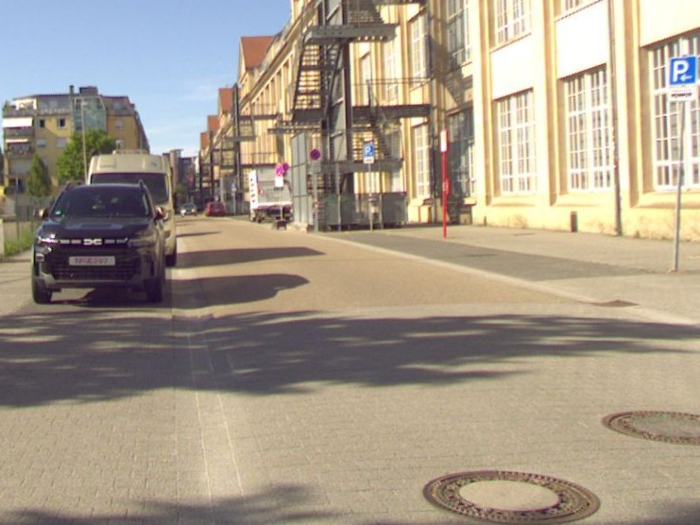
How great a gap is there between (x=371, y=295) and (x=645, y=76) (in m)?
15.0

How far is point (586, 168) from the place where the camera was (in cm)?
3027

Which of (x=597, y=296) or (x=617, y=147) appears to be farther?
(x=617, y=147)

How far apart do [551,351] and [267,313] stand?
3.94m

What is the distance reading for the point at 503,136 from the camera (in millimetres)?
37143

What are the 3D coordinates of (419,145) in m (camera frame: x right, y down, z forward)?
(3.32, -5.64, 48.34)

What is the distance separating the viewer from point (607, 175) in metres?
29.1

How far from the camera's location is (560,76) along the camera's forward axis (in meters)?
31.2

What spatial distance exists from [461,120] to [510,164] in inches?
222

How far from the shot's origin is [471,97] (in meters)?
39.5

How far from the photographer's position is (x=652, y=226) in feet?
81.1

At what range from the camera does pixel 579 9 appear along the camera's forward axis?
29477mm

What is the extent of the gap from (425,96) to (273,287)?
32.6m

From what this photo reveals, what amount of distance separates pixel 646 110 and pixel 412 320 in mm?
17085

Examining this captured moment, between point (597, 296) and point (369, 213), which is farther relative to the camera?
point (369, 213)

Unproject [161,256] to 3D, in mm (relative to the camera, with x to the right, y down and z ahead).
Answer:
(-2527, -62, 12489)

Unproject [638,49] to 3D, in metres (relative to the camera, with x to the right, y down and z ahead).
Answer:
(7.01, -5.23, 25.35)

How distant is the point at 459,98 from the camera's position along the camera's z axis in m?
41.0

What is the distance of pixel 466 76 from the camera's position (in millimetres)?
40122

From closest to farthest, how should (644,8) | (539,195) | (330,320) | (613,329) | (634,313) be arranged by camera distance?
(613,329) < (330,320) < (634,313) < (644,8) < (539,195)

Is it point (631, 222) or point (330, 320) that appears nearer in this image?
point (330, 320)

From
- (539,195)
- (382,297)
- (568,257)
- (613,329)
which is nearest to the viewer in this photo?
(613,329)

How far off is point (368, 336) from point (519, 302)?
3.08 m
